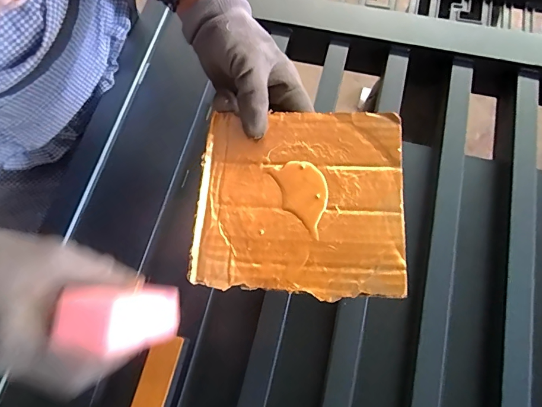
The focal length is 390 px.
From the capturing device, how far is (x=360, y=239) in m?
0.30

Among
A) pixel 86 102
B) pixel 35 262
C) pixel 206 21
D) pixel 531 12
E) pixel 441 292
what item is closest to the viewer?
pixel 35 262

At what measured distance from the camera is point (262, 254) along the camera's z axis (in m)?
0.30

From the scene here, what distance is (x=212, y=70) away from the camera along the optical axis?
0.36 meters

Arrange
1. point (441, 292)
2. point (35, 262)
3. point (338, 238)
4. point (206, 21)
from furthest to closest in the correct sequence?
point (441, 292), point (206, 21), point (338, 238), point (35, 262)

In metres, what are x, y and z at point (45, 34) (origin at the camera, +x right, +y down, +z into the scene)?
(-0.195, -0.145, 0.339)

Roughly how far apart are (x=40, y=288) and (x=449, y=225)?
1.278 feet

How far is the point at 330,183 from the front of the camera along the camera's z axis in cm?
31.7

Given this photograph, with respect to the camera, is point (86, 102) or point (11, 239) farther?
point (86, 102)

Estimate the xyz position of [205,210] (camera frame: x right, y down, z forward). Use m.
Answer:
(-0.053, 0.006, 0.318)

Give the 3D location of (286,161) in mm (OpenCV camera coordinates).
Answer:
(13, -35, 326)

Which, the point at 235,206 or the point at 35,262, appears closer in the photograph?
the point at 35,262

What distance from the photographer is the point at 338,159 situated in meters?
0.32

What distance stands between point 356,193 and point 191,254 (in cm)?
13.7

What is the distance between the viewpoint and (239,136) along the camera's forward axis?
340 mm

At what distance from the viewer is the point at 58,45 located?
35.3 cm

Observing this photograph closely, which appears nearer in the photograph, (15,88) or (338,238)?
(338,238)

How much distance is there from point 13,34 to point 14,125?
11.5cm

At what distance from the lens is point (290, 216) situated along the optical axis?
310mm

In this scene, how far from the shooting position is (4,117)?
391mm

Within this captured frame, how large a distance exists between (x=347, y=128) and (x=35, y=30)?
0.28 meters

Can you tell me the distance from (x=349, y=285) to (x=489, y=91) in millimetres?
411

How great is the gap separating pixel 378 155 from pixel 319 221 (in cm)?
7.4
